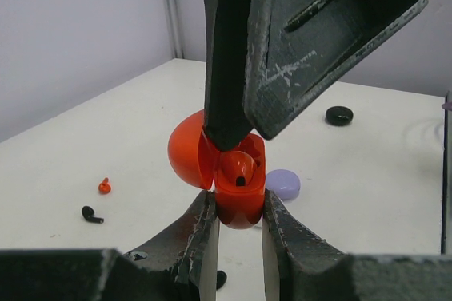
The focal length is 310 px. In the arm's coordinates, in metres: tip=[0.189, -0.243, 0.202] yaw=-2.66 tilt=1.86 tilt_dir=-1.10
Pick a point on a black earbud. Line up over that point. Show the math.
Black earbud: at (89, 212)
Spot straight below the gripper: (241, 198)
Gap right in the image ≈ -0.204 m
Gap up in the image ≈ 0.175 m (measured parallel to the ground, though from here the point appears below the landing spot)
Image right, in the arm's axes = (cos(yaw), sin(yaw)) = (cos(-2.66), sin(-2.66)) = (-0.886, -0.463)
Image up, in the arm's axes = (-sin(yaw), cos(yaw)) = (0.463, -0.886)
Move = gap right · image right + gap up · image up = -0.204 · (-0.886, -0.463) + 0.175 · (0.463, -0.886) = (0.262, -0.061) m
Goal = tip + move = (0.189, -0.243) + (0.262, -0.061) = (0.451, -0.304) m
Distance to move = √(0.262² + (-0.061)²) = 0.269 m
Lined up already (within 0.02 m)? 0.269 ≥ 0.02, so no
